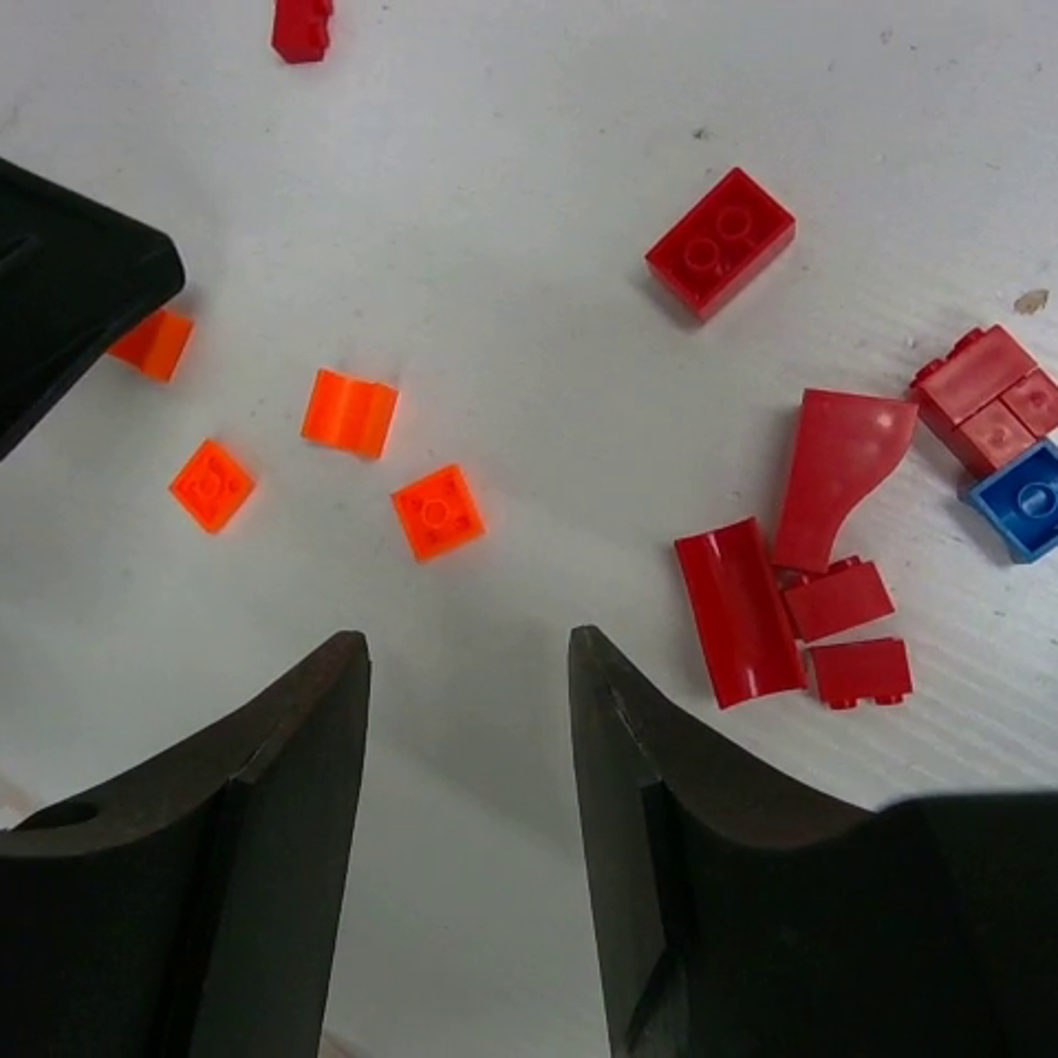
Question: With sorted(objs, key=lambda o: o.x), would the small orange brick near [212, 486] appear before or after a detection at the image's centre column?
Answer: Before

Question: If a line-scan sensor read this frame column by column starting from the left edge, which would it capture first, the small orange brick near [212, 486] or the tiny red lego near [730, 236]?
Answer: The small orange brick

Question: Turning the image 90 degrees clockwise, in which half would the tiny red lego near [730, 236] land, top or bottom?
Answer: Bottom

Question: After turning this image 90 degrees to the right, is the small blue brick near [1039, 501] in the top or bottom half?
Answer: Bottom

